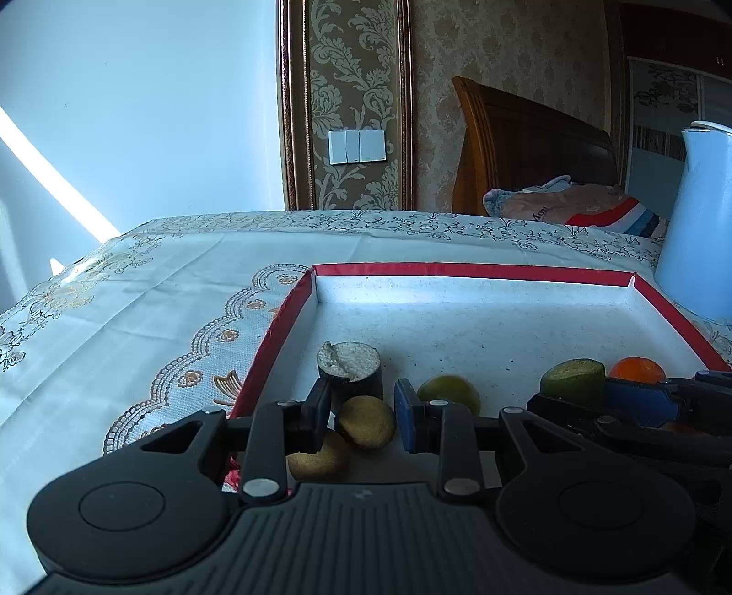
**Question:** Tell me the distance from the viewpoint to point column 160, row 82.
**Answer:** around 56.8 centimetres

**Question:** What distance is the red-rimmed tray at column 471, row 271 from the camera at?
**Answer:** around 27.3 centimetres

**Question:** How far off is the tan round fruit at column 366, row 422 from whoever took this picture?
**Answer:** around 13.9 centimetres

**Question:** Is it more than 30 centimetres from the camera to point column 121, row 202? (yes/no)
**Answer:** yes

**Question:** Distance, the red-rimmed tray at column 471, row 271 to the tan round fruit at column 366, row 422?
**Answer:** around 17.9 centimetres

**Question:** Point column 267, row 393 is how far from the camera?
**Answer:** around 17.7 centimetres

